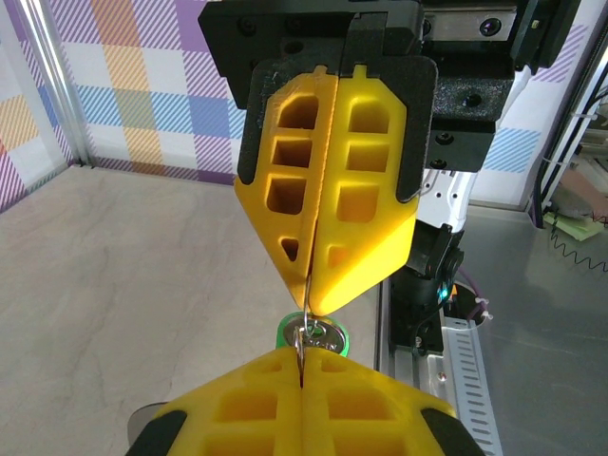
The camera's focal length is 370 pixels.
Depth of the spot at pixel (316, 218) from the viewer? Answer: 0.097 m
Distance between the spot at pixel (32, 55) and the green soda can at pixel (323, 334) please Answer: 0.933 m
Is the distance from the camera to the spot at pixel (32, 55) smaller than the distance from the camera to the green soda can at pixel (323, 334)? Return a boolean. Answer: false
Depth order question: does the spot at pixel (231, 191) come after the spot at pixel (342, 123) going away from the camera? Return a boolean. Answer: true
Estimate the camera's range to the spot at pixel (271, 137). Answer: 0.102 m
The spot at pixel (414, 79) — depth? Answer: 0.097 m
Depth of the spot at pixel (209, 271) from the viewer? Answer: 0.599 m
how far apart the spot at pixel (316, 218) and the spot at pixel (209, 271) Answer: 0.527 m
